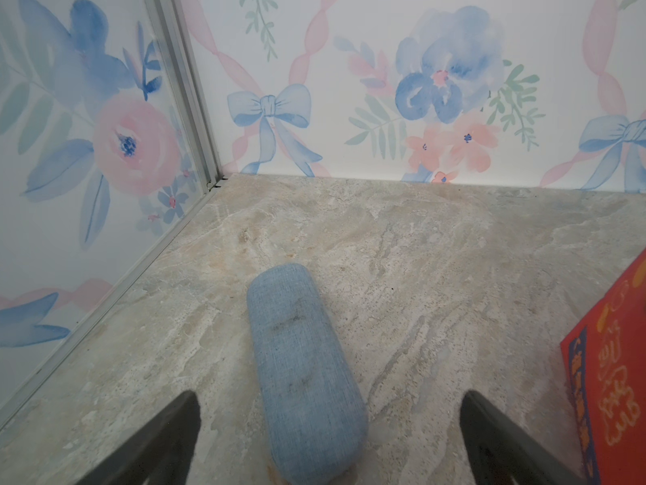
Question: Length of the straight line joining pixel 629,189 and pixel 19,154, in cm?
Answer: about 80.3 cm

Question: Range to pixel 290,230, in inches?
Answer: about 13.9 in

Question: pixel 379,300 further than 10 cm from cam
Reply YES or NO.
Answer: YES

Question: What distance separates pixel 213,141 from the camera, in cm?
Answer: about 50.4 cm

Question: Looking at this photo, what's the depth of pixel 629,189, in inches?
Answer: about 17.1 in

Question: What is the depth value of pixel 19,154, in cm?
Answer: about 25.3 cm

